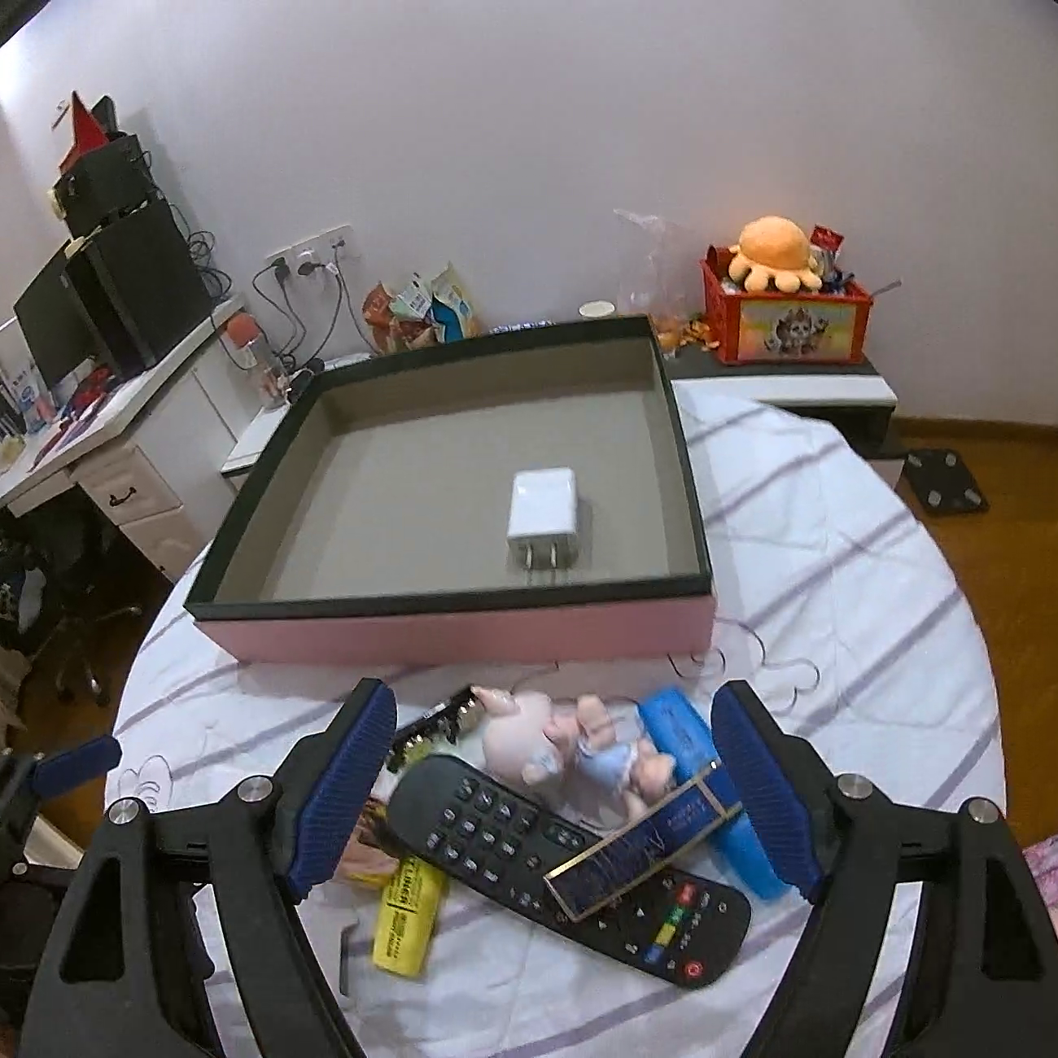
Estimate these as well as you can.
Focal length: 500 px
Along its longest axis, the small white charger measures 58 mm.
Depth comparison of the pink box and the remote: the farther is the pink box.
